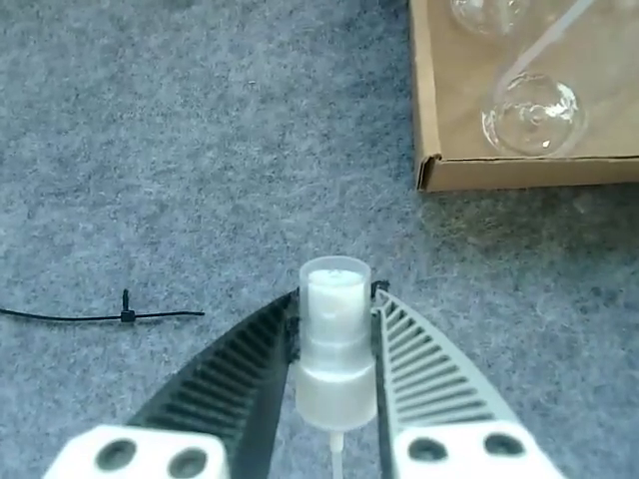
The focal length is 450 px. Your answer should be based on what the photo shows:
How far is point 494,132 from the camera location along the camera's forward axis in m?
0.181

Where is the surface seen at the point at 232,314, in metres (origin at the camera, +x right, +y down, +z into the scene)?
(-0.036, 0.032, 0.189)

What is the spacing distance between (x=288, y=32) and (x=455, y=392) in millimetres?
173

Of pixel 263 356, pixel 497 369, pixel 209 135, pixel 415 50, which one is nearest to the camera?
pixel 263 356

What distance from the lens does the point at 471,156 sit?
18.1 centimetres

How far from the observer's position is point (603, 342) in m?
0.165

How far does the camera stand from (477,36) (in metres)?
0.188

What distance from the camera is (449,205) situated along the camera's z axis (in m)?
0.181

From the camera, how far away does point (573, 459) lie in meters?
0.161

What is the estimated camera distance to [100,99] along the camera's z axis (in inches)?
8.48

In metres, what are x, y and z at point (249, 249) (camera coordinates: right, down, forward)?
(-0.030, 0.005, 0.192)

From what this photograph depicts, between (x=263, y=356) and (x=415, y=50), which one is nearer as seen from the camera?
(x=263, y=356)

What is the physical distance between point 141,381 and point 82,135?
4.63 inches

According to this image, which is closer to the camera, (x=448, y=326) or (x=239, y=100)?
(x=448, y=326)

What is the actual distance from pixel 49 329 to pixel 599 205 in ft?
0.772

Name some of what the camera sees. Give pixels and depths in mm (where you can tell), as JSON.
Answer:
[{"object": "black cable tie", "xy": [125, 315]}, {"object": "grey carpet", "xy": [200, 151], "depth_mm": 203}, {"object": "cardboard box", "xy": [428, 129], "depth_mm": 143}]

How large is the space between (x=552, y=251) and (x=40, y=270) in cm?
22.0

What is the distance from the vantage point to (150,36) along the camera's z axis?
216mm
